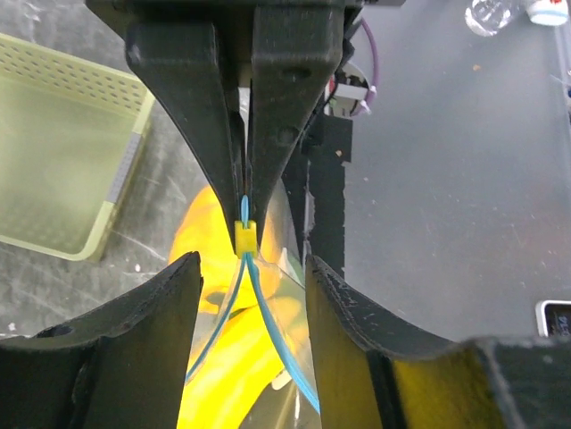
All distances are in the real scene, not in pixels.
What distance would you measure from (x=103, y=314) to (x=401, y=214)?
1.609 ft

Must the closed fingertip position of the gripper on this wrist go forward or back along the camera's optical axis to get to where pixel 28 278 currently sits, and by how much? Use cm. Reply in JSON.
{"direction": "forward", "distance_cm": 26.4}

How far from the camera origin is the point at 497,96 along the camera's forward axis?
2.072ft

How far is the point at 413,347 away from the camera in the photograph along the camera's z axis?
0.068 m

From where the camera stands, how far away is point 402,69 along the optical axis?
60.3 centimetres

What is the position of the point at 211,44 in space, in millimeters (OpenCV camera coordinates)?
(-18, -41, 92)

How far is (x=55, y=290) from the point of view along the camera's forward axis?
416mm

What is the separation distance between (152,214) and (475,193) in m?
0.453

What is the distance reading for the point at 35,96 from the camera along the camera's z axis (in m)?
0.468

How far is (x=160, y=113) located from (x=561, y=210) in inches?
23.84

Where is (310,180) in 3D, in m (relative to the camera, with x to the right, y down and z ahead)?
(0.032, -0.046, 0.516)

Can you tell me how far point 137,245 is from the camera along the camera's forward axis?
449 millimetres

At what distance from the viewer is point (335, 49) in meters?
0.093

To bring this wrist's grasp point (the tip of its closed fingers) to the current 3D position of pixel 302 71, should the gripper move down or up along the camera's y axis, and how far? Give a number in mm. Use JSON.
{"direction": "up", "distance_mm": 55}

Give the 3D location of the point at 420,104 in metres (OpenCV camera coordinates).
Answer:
(0.204, -0.167, 0.592)

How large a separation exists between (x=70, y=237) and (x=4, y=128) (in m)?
0.161

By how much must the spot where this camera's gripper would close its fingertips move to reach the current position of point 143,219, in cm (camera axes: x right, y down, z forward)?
(-15.9, -1.2, 31.0)

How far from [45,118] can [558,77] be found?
804 mm

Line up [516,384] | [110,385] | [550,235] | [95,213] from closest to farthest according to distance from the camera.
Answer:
[516,384] < [110,385] < [95,213] < [550,235]

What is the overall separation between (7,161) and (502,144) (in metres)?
0.689

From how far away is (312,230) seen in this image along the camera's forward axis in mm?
498

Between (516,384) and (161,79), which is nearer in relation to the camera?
(516,384)

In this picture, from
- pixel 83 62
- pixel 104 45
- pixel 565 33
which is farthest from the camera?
pixel 565 33

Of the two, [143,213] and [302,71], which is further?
[143,213]

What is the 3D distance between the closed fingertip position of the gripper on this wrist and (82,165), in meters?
0.397

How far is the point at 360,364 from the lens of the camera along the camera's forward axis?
0.064 metres

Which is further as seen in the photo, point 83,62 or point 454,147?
point 454,147
